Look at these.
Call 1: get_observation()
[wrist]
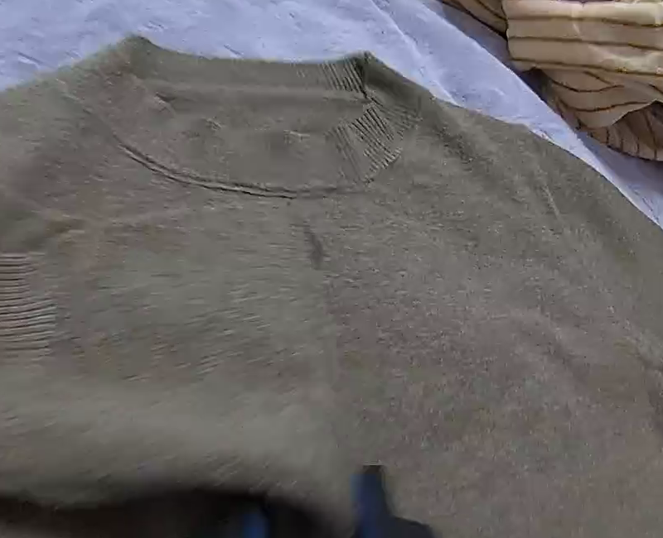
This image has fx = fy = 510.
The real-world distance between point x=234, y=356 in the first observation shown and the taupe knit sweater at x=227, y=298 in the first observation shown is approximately 2 centimeters.
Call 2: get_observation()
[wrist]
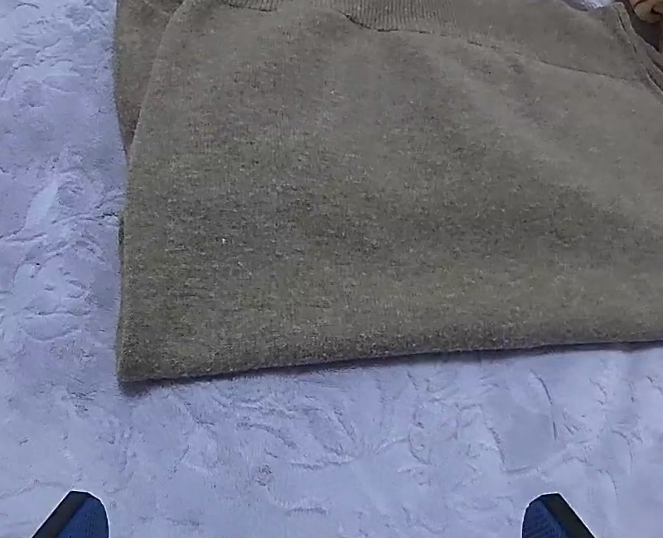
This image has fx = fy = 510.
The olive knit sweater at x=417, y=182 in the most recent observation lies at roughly 25 centimeters from the camera.
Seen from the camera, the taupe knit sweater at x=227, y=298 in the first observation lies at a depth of 14 centimeters.
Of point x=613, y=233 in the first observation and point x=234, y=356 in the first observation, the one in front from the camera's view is point x=234, y=356 in the first observation.
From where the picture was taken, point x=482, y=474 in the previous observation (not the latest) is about 15 centimeters away.
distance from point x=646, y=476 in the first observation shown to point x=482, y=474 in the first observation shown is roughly 9 centimeters
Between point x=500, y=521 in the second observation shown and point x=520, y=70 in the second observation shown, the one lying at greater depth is point x=520, y=70 in the second observation shown.
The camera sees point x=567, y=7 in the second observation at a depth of 36 centimeters.
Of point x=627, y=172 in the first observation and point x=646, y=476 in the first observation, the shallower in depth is point x=646, y=476 in the first observation.
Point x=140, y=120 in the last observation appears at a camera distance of 22 centimeters.
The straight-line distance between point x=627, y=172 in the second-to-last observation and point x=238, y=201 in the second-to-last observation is 29 centimeters.
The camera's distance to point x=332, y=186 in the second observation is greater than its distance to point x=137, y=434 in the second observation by 5 centimeters.
